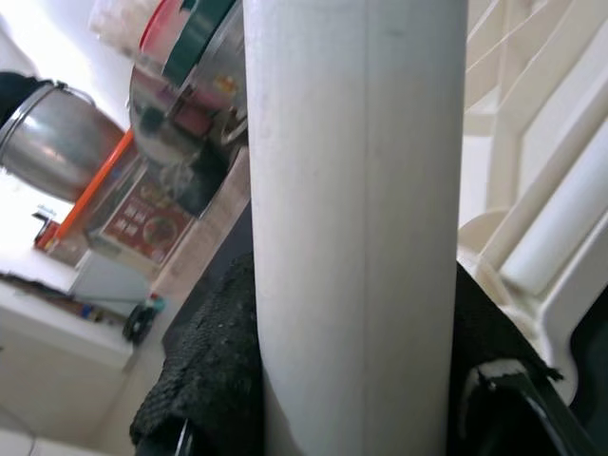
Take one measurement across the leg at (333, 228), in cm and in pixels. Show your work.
Real size ~ 3.2 cm
Opposite edges: (253, 228), (456, 228)
Size in the image = 456 - 253 = 203 px
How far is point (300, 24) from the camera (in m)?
0.05
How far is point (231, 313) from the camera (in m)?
0.06
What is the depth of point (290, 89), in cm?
5.5
